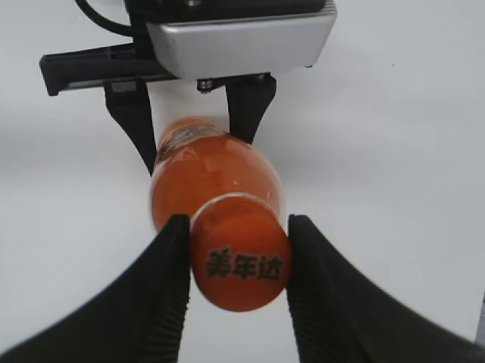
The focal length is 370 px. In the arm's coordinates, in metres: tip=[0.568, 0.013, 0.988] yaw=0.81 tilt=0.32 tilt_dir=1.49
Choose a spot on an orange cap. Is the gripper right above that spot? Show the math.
Orange cap: at (241, 263)
Going straight down, the gripper lands at: (240, 245)
Offset right in the picture ≈ -0.004 m
Offset up in the picture ≈ 0.002 m
Picture right, in the arm's axes = (cos(yaw), sin(yaw)) = (cos(0.81), sin(0.81)) = (0.689, 0.724)
Picture up, in the arm's axes = (-sin(yaw), cos(yaw)) = (-0.724, 0.689)
Move = offset right × picture right + offset up × picture up = -0.004 × (0.689, 0.724) + 0.002 × (-0.724, 0.689) = (-0.004, -0.002) m
New position = tip + move = (0.568, 0.013) + (-0.004, -0.002) = (0.564, 0.011) m
Length of the move = √((-0.004)² + (-0.002)²) = 0.004 m
Lined up (within 0.02 m)? 0.004 < 0.02, so yes
